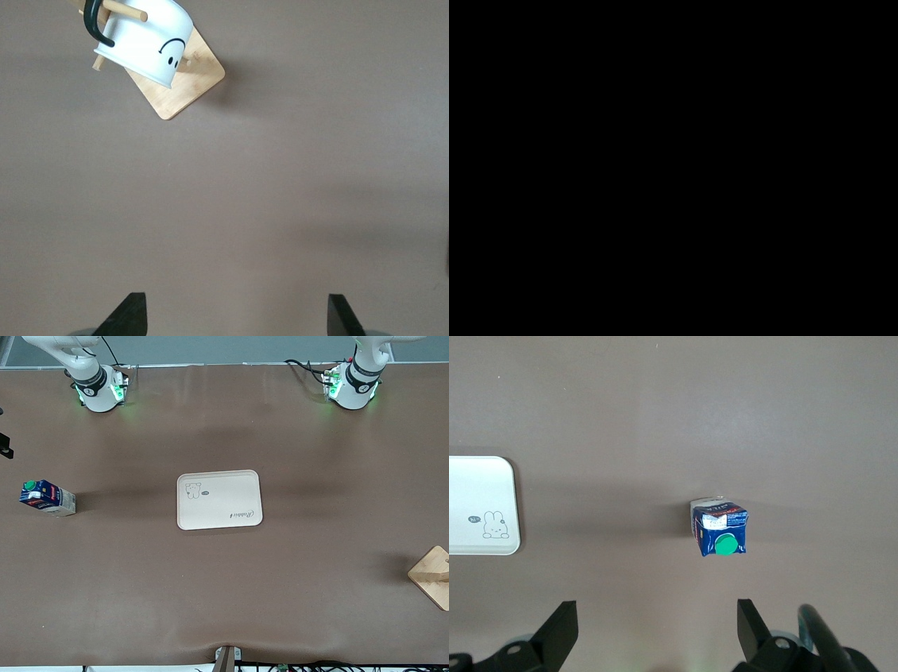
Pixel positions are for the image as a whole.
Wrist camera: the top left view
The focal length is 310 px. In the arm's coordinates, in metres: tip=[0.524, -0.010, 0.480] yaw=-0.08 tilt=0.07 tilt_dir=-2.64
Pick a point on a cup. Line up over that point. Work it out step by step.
Cup: at (147, 44)
Where the gripper would land: (266, 193)
Error right in the image ≈ -0.120 m
Error up in the image ≈ 0.207 m
Image right, in the arm's axes = (cos(yaw), sin(yaw)) = (cos(-0.08), sin(-0.08)) = (0.997, -0.080)
Image up, in the arm's axes = (-sin(yaw), cos(yaw)) = (0.080, 0.997)
Move = error right × image right + error up × image up = -0.120 × (0.997, -0.080) + 0.207 × (0.080, 0.997) = (-0.103, 0.216) m
Target = tip + move = (0.524, -0.010) + (-0.103, 0.216) = (0.421, 0.206) m
Distance to move = √((-0.103)² + 0.216²) = 0.239 m
Lined up already (within 0.02 m)? 0.239 ≥ 0.02, so no
